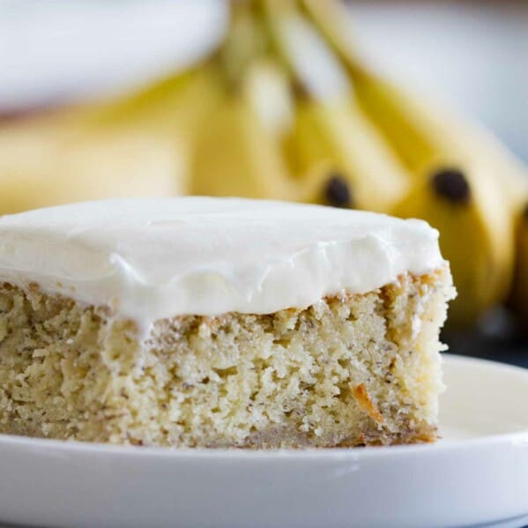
Question: Depth to the banana located at [444, 211], please.
A. 54.1 centimetres B. 30.8 centimetres C. 94.9 centimetres
Answer: A. 54.1 centimetres

Question: Out of the spot at [274, 10] and the spot at [317, 426], which is closer in?
A. the spot at [317, 426] B. the spot at [274, 10]
Answer: A. the spot at [317, 426]

Question: Is the spot at [159, 233] farther from the camera than the spot at [312, 68], or is it the other way around?
A. the spot at [159, 233] B. the spot at [312, 68]
Answer: B. the spot at [312, 68]

